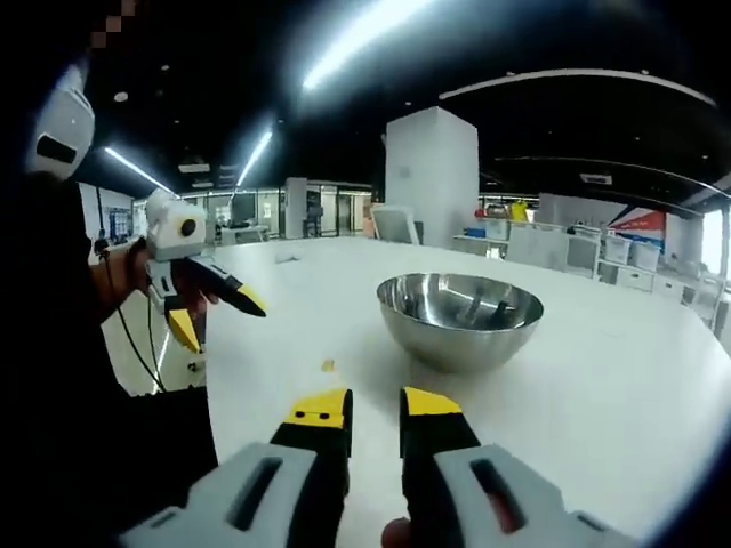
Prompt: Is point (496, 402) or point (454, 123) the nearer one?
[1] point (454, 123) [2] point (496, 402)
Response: 2

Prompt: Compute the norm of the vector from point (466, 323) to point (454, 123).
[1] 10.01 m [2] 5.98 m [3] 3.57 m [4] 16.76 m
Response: 3

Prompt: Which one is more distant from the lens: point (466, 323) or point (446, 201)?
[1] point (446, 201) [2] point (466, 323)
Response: 1

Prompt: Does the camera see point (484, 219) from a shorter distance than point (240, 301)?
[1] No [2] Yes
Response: 1

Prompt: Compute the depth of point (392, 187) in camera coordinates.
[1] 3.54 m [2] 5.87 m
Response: 1

